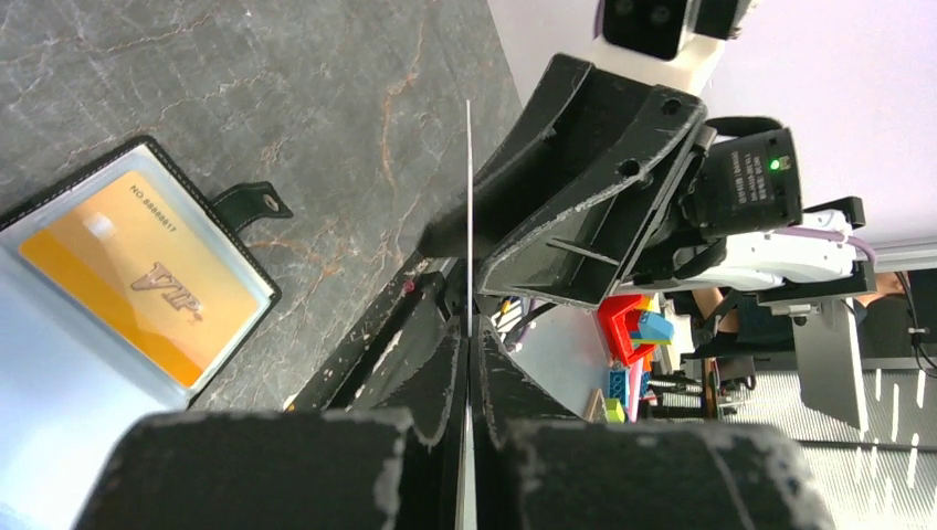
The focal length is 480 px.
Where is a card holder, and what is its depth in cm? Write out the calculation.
Pixel: (141, 293)
Opposite edges: (111, 384), (164, 152)
Span in pixels = sqrt((164 - 111)^2 + (384 - 152)^2) = 238 px
Physical span: about 10.5 cm
Depth = focal length * physical span / span in pixels = 480 * 10.5 / 238 = 21.2 cm
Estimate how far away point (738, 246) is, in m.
0.378
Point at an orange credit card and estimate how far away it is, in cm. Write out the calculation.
Pixel: (118, 251)
Opposite edges: (75, 208), (224, 346)
Span in pixels = sqrt((224 - 75)^2 + (346 - 208)^2) = 203 px
Physical span: about 8.4 cm
Depth = focal length * physical span / span in pixels = 480 * 8.4 / 203 = 19.9 cm
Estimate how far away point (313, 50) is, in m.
0.320
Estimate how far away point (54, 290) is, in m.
0.176
